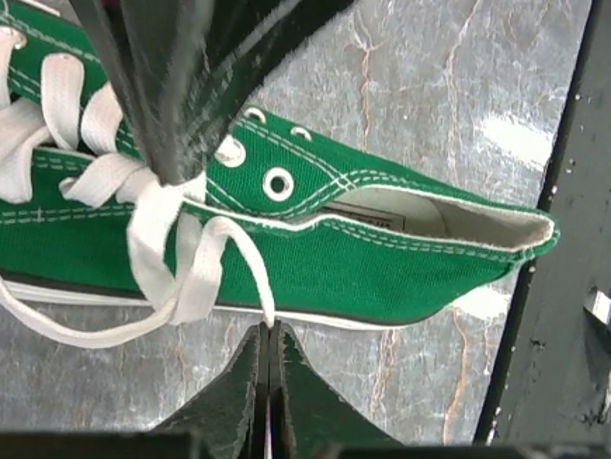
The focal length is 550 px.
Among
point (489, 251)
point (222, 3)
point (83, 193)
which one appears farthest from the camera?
point (489, 251)

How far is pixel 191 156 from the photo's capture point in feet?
0.403

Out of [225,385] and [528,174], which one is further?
[528,174]

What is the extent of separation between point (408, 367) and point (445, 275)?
7.1 centimetres

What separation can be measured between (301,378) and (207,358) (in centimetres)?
11.7

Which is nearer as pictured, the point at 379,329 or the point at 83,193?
the point at 83,193

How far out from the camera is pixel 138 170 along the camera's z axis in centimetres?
14.7

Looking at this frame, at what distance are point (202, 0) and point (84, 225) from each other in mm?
116

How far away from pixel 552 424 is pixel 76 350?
0.764 ft

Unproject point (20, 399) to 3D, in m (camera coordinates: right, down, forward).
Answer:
(-0.100, 0.059, 0.183)

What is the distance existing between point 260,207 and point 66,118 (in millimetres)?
58

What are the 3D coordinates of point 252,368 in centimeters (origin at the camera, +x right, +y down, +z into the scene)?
(-1.1, 2.8, 10.9)

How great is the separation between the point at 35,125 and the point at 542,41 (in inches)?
10.12

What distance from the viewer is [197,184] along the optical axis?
0.490ft

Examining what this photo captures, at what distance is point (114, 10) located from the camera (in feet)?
0.281

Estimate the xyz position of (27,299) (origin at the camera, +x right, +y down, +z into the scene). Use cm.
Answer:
(-9.5, 2.4, 18.1)

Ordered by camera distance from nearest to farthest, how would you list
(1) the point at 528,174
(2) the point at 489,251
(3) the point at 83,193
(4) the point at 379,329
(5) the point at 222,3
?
(5) the point at 222,3
(3) the point at 83,193
(2) the point at 489,251
(4) the point at 379,329
(1) the point at 528,174

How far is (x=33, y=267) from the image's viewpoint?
0.164m

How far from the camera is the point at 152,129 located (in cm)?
11.1

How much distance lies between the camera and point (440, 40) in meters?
0.270

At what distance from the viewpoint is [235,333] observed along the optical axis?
217mm

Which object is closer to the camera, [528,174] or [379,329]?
[379,329]

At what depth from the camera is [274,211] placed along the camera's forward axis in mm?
163
